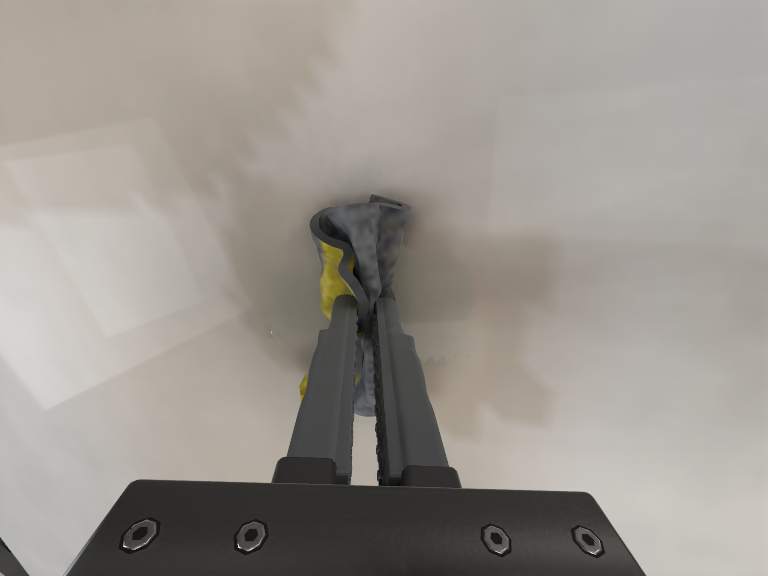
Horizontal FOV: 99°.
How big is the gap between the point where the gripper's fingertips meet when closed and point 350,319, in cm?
2.9

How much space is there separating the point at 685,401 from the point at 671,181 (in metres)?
0.11

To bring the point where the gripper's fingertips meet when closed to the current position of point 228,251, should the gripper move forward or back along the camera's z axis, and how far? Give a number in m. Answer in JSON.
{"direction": "forward", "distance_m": 0.019}

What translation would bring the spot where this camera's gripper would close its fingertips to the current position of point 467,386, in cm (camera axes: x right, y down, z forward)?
(5.6, 4.4, 1.8)

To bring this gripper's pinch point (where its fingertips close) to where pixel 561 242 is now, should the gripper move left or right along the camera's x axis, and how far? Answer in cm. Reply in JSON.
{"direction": "right", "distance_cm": 8.9}

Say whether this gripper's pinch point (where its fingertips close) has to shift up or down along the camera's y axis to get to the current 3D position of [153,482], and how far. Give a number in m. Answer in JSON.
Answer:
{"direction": "down", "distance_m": 0.020}

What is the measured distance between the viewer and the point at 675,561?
0.653 ft

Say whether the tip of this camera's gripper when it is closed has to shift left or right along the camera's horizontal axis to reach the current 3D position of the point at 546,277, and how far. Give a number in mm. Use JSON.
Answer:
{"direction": "right", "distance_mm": 85}

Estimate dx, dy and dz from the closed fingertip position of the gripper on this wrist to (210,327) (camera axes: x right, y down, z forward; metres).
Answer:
(-0.101, 0.013, 0.043)

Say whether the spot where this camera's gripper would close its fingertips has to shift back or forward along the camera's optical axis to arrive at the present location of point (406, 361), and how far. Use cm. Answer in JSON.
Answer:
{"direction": "back", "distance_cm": 5.5}

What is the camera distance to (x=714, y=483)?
17.4cm

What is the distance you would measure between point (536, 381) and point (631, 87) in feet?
0.44

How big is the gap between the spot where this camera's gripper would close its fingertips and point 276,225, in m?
0.07

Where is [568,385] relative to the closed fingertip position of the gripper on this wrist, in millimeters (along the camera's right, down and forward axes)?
(105, 39, 4)

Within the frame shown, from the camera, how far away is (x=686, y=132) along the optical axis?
0.12 m

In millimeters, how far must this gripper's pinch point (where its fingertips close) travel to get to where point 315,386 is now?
74

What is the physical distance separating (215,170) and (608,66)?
0.18 m

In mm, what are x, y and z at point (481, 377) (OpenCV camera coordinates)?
(53, 49, 181)

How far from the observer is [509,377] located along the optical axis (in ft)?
0.58

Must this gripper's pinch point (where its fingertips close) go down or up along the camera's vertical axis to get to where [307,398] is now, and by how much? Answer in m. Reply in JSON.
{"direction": "down", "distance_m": 0.019}
